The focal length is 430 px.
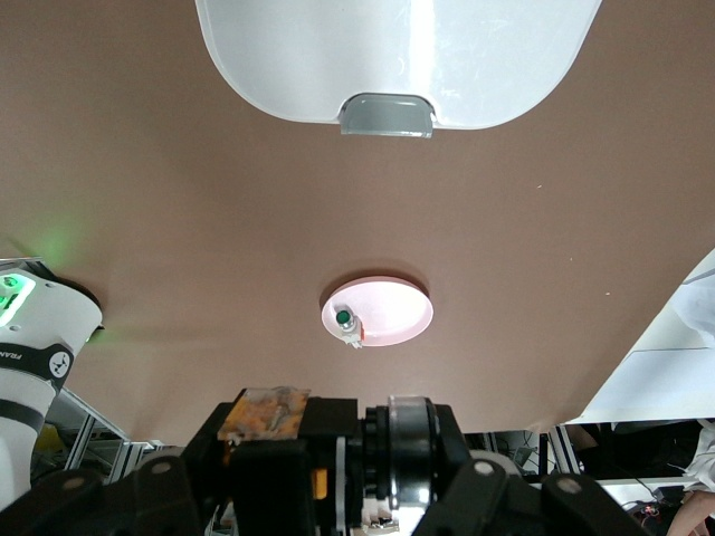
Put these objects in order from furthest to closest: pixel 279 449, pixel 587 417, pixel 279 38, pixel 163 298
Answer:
1. pixel 587 417
2. pixel 163 298
3. pixel 279 38
4. pixel 279 449

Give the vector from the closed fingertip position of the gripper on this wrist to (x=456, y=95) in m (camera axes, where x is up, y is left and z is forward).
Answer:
(0.181, -0.074, 0.125)

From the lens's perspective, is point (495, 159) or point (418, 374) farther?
point (418, 374)

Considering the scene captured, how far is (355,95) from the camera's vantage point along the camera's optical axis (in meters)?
0.286

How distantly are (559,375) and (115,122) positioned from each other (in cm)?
93.9

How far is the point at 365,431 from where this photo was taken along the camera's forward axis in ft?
0.431

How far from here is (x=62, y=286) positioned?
65.4 centimetres

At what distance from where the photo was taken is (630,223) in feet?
1.963

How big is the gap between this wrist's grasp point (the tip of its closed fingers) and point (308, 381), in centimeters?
79.9

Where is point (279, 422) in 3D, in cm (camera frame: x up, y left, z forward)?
(-4.5, 2.5, 13.1)

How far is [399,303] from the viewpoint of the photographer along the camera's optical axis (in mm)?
711

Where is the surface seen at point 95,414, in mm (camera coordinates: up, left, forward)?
(-347, 649, 1048)

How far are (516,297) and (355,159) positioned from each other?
387 millimetres

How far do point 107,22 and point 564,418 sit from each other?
124.0 cm

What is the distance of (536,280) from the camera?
69.2 cm

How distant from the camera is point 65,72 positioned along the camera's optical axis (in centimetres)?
42.0

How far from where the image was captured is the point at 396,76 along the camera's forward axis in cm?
27.7

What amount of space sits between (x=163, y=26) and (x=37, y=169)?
0.831 ft

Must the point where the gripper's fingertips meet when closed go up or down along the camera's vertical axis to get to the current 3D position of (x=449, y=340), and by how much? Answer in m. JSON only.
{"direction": "down", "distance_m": 0.065}

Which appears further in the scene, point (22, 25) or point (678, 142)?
point (678, 142)

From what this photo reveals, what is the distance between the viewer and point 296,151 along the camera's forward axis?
0.497 m

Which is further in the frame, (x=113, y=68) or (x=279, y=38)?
(x=113, y=68)

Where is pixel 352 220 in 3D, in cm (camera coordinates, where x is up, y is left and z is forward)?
(7.0, 1.1, 58.1)

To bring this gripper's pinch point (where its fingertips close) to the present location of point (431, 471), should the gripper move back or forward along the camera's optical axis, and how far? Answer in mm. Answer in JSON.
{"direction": "back", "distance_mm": 39}

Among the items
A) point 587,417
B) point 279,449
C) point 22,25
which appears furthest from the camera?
point 587,417

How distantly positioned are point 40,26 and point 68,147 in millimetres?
132

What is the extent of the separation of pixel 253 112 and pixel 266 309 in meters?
0.363
